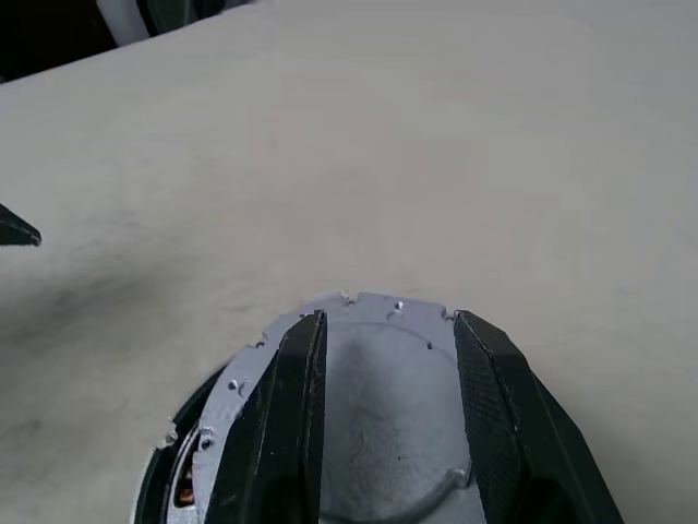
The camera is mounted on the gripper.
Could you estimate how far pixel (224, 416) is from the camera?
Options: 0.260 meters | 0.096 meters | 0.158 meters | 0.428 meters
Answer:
0.096 meters
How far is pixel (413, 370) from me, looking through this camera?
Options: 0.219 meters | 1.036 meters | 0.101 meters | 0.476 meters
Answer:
0.101 meters
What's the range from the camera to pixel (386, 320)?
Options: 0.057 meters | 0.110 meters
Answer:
0.110 meters
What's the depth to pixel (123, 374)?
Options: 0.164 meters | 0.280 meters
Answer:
0.164 meters
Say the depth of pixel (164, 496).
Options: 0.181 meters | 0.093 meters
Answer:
0.093 meters
